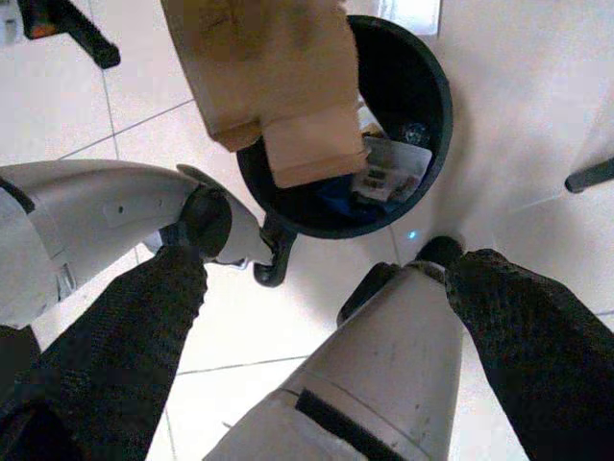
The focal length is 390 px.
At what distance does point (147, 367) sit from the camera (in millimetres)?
74

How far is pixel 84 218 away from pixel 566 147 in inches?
23.44

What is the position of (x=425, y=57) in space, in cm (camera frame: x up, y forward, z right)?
(18.8, 41.8, 12.8)

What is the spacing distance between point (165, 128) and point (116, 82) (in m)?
0.172

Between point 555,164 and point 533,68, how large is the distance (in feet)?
0.465

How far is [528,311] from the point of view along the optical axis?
7.6cm

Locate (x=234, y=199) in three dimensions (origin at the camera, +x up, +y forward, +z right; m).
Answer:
(0.037, 0.457, -0.085)

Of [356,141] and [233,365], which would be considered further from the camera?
[233,365]

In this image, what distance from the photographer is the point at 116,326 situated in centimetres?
6.8

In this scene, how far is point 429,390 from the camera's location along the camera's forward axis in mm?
152

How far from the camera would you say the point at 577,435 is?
2.51 inches

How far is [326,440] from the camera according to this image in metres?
0.122

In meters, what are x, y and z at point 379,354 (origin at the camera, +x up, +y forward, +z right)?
(-0.051, 0.159, 0.029)

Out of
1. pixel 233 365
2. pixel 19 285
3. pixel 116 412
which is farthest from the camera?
pixel 233 365

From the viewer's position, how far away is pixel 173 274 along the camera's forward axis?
8.9 centimetres

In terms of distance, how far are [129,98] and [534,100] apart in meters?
0.753

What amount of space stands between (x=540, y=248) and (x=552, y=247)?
0.014m

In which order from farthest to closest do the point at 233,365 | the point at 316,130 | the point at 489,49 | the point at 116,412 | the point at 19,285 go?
the point at 233,365 → the point at 489,49 → the point at 316,130 → the point at 19,285 → the point at 116,412

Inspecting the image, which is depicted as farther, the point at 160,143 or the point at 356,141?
the point at 160,143

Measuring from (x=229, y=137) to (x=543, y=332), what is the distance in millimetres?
301

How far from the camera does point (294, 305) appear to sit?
2.270ft

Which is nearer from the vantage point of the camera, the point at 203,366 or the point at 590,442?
the point at 590,442

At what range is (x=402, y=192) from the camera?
579 millimetres
